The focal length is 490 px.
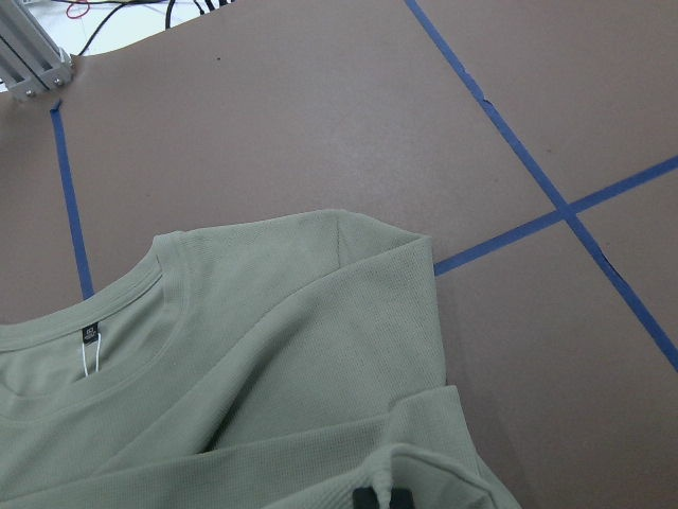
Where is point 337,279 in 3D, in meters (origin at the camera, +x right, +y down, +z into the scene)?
(-0.002, 0.021, 0.394)

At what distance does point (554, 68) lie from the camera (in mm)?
462

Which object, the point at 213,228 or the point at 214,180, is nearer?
the point at 213,228

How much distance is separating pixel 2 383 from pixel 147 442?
0.464 feet

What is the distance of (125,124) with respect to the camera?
0.508m

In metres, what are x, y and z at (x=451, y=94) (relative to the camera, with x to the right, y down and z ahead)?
(0.106, -0.150, 0.466)

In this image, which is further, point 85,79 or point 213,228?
point 85,79

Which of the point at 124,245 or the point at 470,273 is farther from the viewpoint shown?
the point at 124,245

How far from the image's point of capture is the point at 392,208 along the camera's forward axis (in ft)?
1.380

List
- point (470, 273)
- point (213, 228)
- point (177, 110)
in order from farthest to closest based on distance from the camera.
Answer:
point (177, 110) → point (213, 228) → point (470, 273)

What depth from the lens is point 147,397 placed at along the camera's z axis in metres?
0.374

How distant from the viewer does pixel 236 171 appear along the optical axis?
460 mm

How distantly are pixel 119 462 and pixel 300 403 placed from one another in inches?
5.46

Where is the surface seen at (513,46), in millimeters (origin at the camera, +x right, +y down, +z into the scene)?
(170, -203, 481)

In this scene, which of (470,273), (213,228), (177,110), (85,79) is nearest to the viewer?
(470,273)

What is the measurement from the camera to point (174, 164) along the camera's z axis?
0.475 metres

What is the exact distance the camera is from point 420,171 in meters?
0.434

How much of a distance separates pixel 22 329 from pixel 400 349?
0.321 meters

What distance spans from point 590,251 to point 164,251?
35.0cm

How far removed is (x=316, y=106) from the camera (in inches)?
18.95

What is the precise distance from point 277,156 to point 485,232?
202 mm

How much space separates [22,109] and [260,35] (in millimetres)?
275

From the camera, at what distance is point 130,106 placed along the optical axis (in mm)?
519
